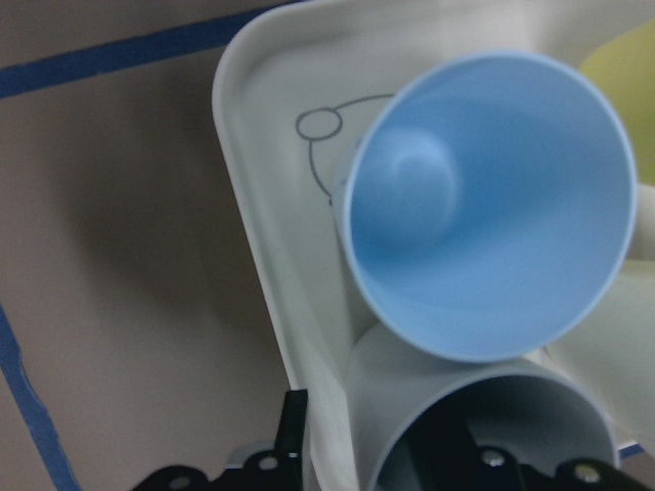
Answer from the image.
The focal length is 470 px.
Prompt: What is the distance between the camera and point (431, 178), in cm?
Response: about 18.9cm

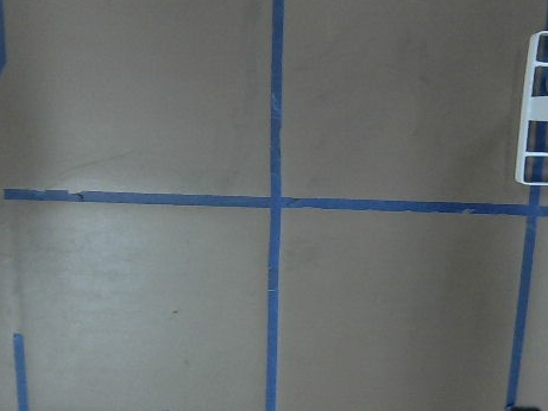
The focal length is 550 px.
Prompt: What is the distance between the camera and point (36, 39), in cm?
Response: about 49.9cm

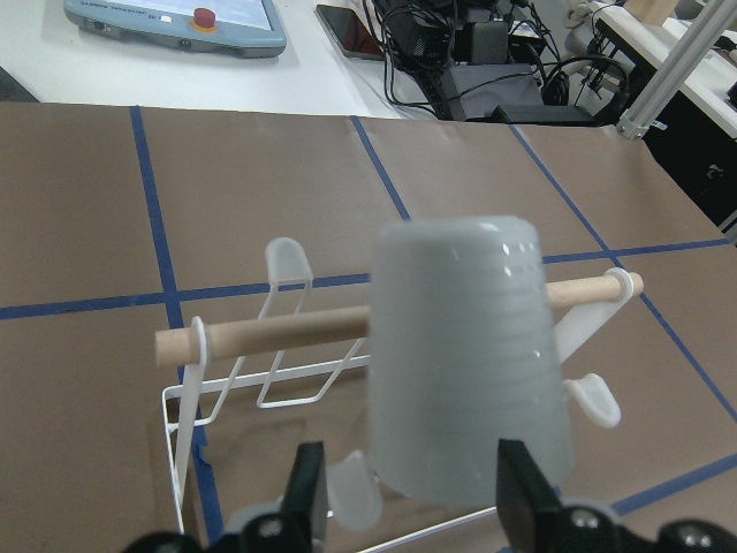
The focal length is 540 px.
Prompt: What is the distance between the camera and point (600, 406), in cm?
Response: about 25.3cm

